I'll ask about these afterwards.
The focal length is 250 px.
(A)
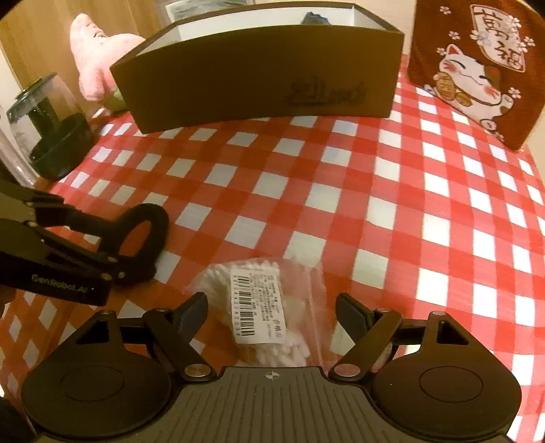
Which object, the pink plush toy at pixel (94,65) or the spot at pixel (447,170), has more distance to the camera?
The pink plush toy at pixel (94,65)
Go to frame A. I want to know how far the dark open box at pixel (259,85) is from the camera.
Approximately 0.254 meters
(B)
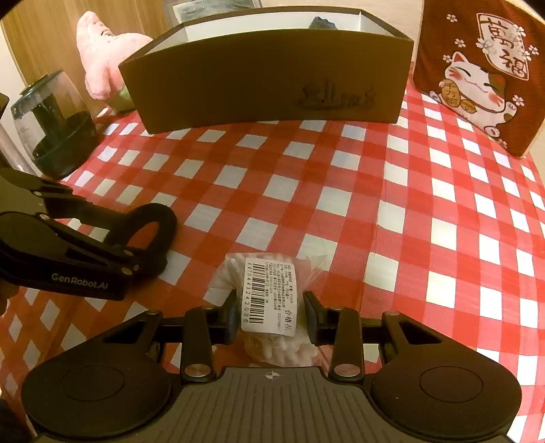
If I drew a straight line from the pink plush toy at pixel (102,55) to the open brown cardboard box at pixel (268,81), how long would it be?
Approximately 0.306 meters
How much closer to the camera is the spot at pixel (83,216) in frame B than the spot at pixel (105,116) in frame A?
0.204 meters
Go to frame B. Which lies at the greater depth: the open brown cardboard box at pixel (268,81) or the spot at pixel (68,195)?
The open brown cardboard box at pixel (268,81)
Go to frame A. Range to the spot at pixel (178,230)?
Approximately 0.222 meters
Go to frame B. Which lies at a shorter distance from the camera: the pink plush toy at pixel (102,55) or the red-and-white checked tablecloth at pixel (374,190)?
The red-and-white checked tablecloth
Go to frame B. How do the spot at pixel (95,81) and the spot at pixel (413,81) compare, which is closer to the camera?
The spot at pixel (95,81)
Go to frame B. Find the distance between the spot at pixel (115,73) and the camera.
Approximately 0.291 meters
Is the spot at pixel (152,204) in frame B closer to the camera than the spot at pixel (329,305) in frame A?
No
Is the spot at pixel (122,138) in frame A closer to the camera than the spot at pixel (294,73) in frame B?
No
